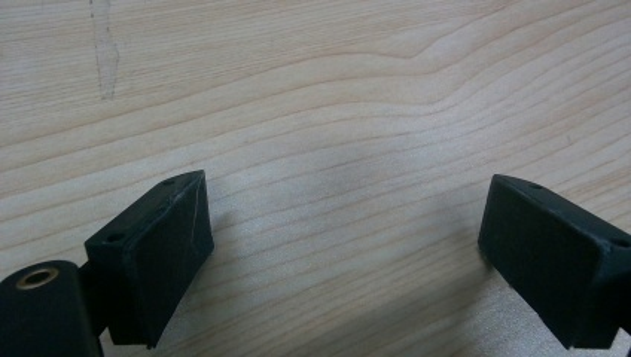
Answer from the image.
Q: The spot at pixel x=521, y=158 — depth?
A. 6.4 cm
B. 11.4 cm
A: B
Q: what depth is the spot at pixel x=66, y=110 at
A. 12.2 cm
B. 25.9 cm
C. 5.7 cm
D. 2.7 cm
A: A
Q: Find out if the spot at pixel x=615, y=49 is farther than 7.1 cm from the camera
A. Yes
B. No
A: A
